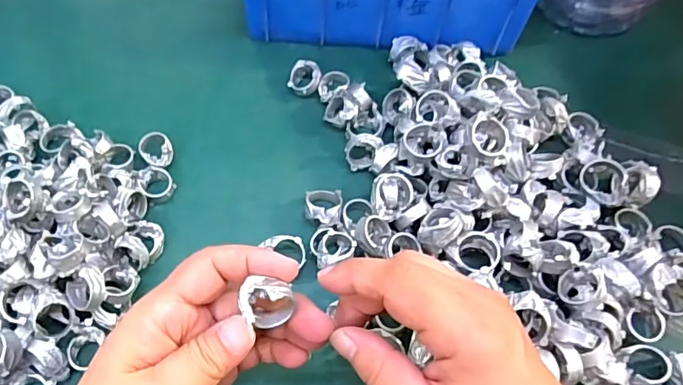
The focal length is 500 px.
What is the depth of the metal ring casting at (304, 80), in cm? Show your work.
Edges: (304, 59), (304, 96)
Real size ≈ 3.0 cm
Apparent size = 96 − 59 = 37 px
Distance from the camera = focal length × real size ÷ apparent size = 500 × 3.0 ÷ 37 = 40.5 cm
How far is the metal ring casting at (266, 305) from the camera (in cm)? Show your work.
Edges: (237, 302), (295, 302)
Real size ≈ 2.6 cm
Apparent size = 295 − 237 = 58 px
Distance from the camera = focal length × real size ÷ apparent size = 500 × 2.6 ÷ 58 = 22.4 cm
